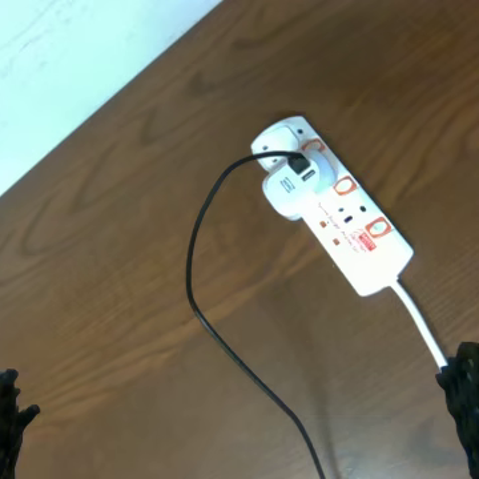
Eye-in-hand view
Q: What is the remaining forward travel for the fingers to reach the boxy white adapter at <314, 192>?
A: About 12.7in.
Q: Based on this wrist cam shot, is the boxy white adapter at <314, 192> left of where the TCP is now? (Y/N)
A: N.
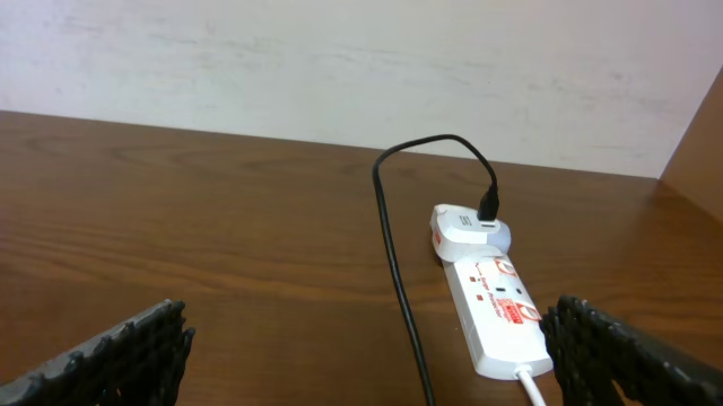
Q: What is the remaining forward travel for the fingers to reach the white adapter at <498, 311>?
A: About 6.5in.
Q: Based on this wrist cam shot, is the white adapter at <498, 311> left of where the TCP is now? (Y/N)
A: N.
